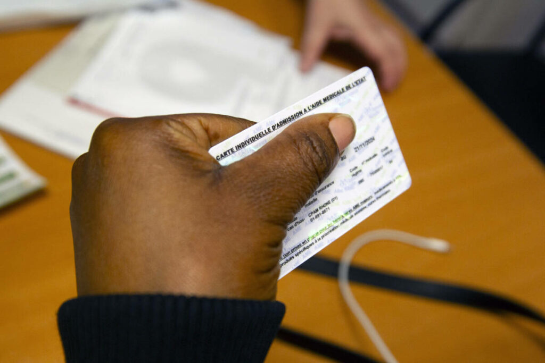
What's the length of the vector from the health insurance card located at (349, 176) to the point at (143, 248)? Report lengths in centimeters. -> Around 9.4cm.
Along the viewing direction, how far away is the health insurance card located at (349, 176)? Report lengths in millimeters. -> Around 220mm.
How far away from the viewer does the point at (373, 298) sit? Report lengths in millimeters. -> Around 300mm.
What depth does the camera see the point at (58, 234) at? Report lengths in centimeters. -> Around 29.1cm.
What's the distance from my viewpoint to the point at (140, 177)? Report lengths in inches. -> Around 7.0in.
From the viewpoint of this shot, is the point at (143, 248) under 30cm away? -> Yes.
